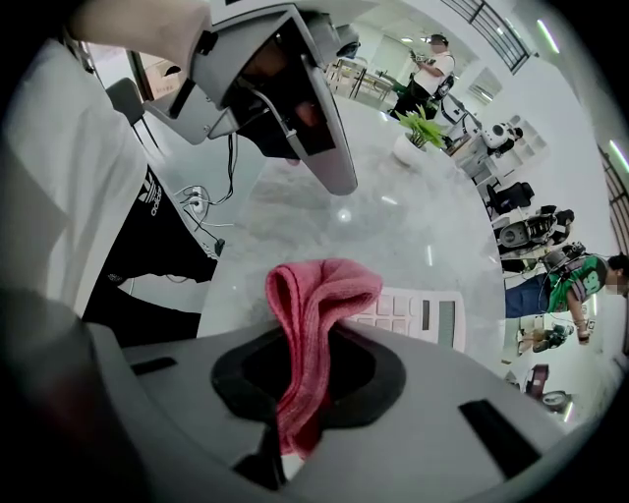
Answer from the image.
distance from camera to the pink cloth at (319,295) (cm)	9
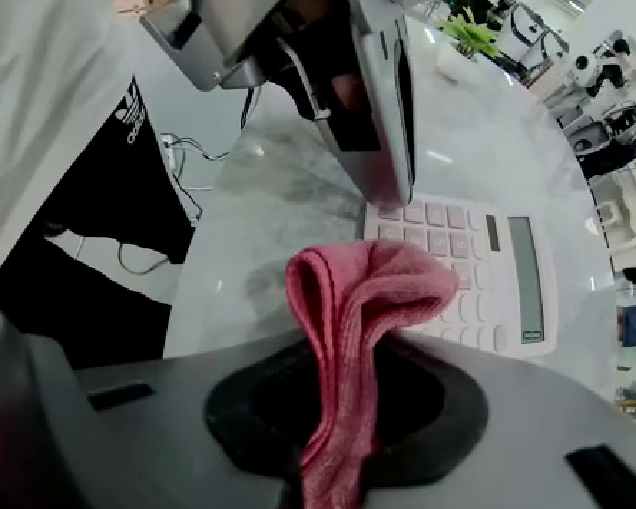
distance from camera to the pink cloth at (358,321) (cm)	8
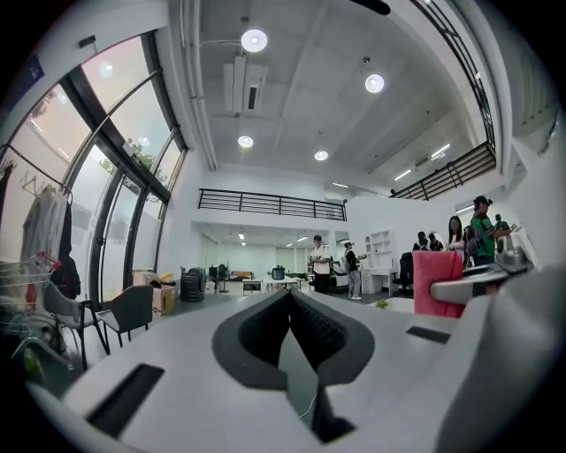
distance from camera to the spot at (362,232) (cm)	443
